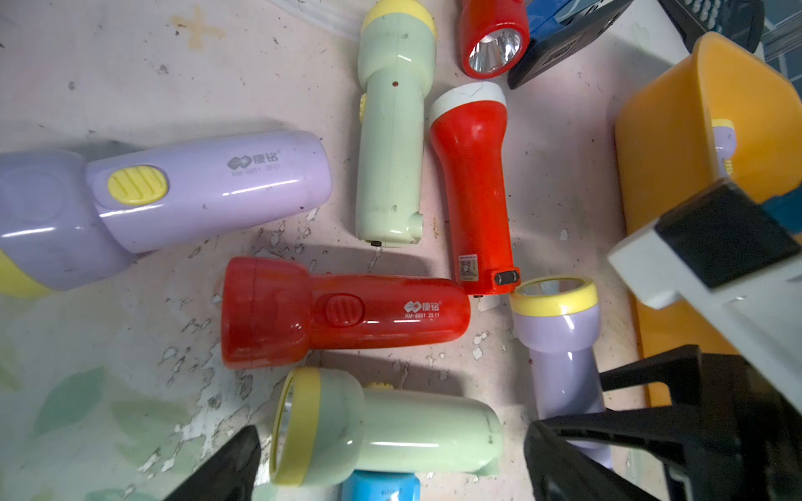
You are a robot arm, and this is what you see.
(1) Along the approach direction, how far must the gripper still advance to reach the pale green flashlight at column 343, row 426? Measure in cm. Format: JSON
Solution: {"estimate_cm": 1.4}
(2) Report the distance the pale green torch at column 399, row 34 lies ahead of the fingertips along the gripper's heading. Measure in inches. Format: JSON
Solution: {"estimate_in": 4.8}
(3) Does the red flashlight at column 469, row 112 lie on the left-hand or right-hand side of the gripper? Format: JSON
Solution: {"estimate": "right"}
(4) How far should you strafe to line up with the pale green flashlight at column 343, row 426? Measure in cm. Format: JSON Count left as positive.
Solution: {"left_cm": 2.0}
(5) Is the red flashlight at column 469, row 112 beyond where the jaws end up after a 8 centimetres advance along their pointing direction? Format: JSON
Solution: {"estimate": true}
